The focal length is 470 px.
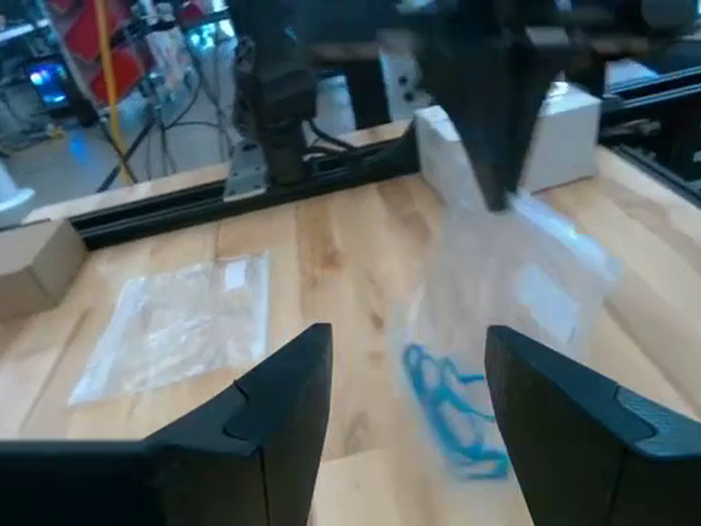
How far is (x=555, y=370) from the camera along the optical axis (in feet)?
0.261

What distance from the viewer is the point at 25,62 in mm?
4051

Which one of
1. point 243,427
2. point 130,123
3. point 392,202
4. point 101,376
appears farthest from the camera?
point 130,123

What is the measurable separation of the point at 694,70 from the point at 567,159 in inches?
12.13

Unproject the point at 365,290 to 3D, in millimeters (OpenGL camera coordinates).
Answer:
(14, -23, -409)

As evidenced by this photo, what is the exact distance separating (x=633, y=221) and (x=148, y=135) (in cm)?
354.5

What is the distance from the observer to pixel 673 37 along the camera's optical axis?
213 millimetres

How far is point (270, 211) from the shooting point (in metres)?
0.565

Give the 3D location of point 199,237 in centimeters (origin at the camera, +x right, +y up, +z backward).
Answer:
(-17.2, 2.9, -54.6)

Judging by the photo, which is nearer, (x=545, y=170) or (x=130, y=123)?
(x=545, y=170)

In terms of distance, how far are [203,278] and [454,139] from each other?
0.277m

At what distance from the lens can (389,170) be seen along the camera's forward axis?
567 millimetres

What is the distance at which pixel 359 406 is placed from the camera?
311 millimetres

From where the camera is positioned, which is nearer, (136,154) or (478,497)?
(478,497)

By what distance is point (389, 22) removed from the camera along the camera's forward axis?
0.206m

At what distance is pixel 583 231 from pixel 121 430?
40.4 centimetres

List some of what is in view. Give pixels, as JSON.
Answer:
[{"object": "blue bands", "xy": [454, 409]}, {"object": "bag", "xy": [520, 278]}]

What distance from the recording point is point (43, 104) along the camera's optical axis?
4089 mm
